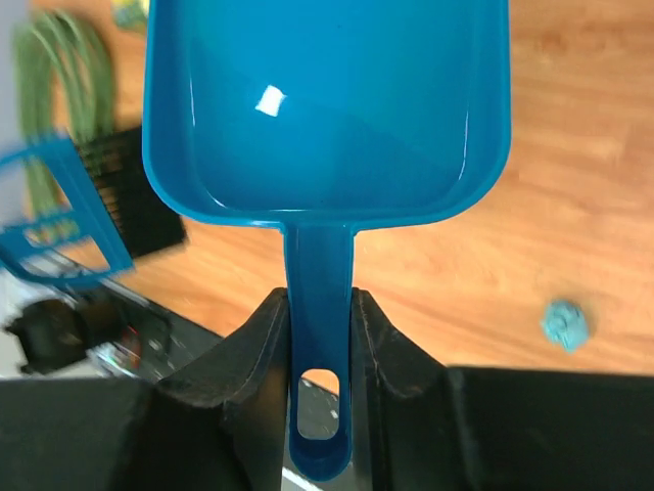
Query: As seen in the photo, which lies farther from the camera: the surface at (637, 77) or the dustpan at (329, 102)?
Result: surface at (637, 77)
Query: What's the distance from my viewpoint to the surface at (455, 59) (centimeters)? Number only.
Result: 14.8
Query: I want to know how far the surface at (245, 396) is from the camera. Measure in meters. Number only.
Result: 0.067
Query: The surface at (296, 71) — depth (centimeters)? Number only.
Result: 15.0
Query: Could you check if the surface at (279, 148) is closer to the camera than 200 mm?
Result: Yes.
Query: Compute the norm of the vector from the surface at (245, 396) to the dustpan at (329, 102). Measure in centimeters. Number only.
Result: 11.1
